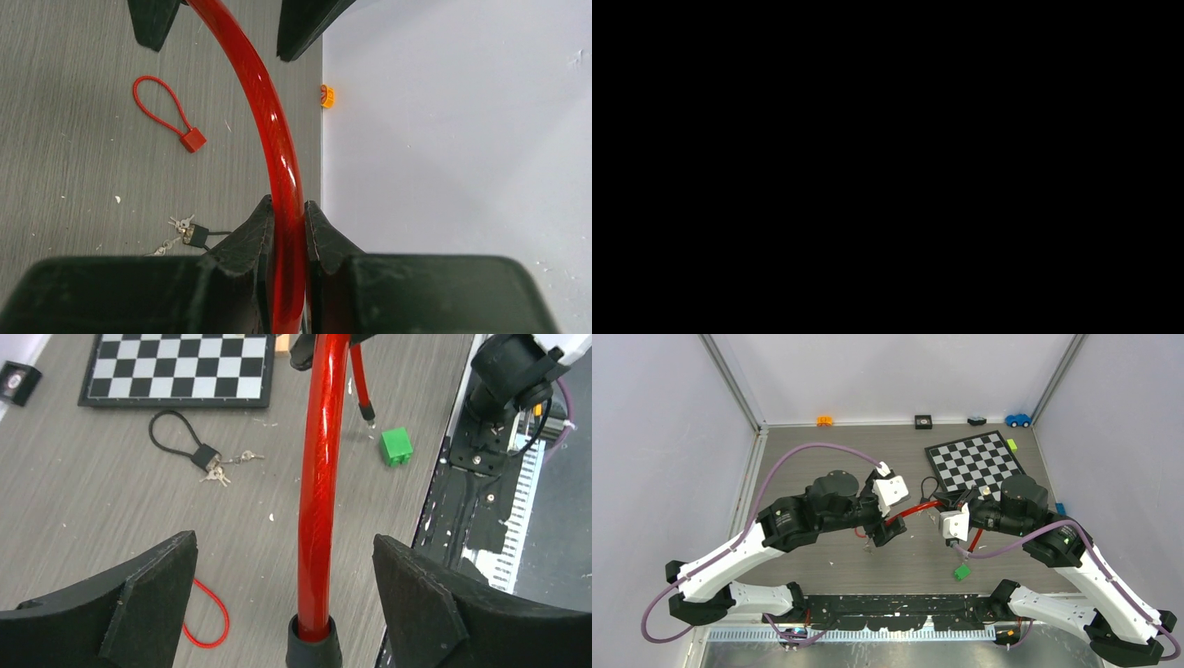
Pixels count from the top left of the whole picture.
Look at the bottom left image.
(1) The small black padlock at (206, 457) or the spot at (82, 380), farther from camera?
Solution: The spot at (82, 380).
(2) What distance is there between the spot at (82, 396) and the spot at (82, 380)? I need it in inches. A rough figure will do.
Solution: 2 in.
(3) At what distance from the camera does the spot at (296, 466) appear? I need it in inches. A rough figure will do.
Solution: 20 in.
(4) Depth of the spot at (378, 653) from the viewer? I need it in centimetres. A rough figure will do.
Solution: 45 cm.
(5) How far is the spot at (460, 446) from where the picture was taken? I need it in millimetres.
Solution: 487 mm.
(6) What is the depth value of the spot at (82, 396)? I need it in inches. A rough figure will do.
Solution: 22 in.
